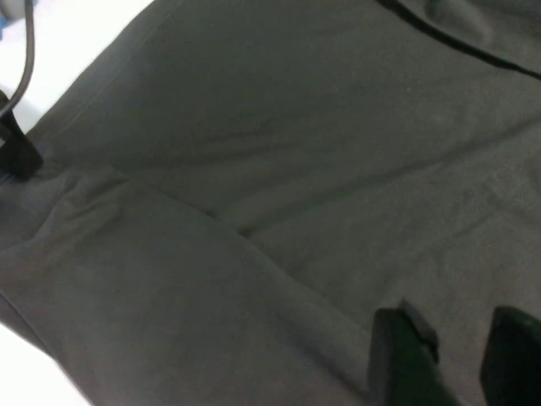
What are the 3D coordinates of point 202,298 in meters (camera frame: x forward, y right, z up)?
(0.349, -0.047, -0.065)

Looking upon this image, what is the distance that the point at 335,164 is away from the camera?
0.390m

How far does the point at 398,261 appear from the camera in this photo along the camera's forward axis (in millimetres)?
346

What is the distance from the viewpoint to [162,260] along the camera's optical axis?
1.201 feet

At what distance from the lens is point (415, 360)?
9.1cm

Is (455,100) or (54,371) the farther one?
(455,100)

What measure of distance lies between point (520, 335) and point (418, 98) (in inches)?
13.39

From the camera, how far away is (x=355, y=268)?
1.138ft

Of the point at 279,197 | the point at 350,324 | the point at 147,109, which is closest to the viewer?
the point at 350,324

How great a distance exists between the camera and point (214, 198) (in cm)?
38.7

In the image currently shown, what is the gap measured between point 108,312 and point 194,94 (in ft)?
0.648

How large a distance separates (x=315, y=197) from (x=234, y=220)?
0.206 ft

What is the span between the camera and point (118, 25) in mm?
499

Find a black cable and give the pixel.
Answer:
[29,67]

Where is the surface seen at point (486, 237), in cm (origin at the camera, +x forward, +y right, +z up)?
(34.9, 14.5, -2.3)

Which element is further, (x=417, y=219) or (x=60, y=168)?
(x=60, y=168)

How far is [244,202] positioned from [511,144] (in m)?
0.200

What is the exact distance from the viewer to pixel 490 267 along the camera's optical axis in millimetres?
338
